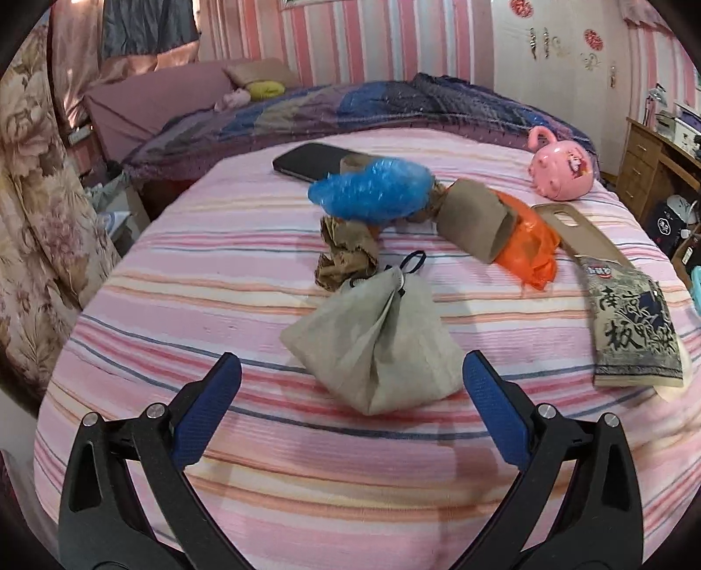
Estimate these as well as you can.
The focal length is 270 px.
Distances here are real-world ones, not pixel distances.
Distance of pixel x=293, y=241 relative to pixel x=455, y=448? The distance is about 19.1 cm.
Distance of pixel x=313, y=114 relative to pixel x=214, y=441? The distance is about 91.9 cm.
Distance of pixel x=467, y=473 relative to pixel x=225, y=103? The distance is about 182.3 cm.
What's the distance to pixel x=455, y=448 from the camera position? That's 10.0 cm.
